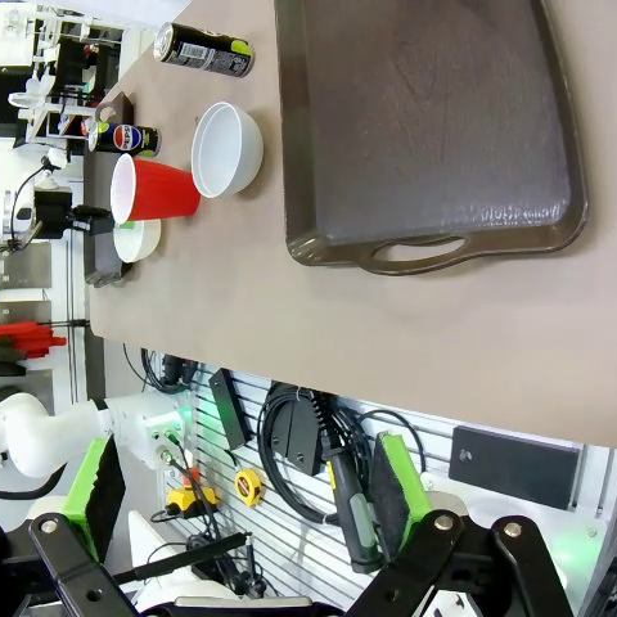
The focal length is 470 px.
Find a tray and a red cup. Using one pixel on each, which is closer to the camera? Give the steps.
Tray: at (429, 129), depth ≈ 32.8 cm
Red cup: at (149, 189), depth ≈ 59.4 cm
Compare the depths: 32.8 < 59.4
Answer: tray
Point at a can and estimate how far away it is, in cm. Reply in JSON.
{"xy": [184, 45], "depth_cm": 47.1}
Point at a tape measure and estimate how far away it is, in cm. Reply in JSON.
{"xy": [247, 482], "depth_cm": 82.9}
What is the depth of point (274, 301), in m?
0.520
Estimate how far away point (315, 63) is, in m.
0.429
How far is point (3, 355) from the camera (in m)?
3.915
